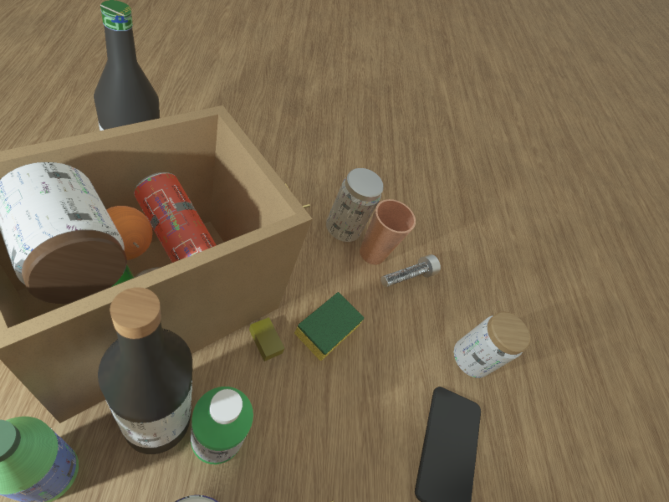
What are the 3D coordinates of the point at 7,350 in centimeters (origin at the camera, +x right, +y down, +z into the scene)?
(-25.0, 7.6, 32.5)

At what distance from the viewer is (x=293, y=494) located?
0.514 metres

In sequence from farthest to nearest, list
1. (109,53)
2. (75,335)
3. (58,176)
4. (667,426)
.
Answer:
(667,426), (109,53), (58,176), (75,335)

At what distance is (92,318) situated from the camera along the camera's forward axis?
36.2 centimetres

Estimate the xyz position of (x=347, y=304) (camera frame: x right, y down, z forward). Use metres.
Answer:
(0.020, 0.081, 0.650)

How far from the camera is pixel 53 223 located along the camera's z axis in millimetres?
360

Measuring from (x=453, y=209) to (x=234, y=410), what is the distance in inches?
25.02

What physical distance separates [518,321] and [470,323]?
0.121 metres

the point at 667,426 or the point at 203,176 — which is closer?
the point at 203,176

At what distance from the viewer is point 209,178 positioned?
2.014ft

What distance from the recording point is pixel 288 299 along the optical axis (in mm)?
661

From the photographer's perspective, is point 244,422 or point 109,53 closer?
point 244,422

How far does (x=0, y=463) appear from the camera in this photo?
1.108 ft

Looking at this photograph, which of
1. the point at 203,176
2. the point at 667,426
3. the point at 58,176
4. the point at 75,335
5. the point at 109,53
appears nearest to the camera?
the point at 75,335

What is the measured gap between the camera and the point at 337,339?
61.2cm

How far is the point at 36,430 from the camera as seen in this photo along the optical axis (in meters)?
0.370

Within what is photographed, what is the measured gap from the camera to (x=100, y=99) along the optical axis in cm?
52.2

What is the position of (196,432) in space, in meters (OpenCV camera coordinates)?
(-0.140, 0.183, 0.432)

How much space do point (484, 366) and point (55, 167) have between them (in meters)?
0.597

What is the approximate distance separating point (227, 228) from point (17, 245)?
0.312m

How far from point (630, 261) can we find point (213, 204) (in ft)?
2.976

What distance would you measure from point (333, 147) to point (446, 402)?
0.540 meters
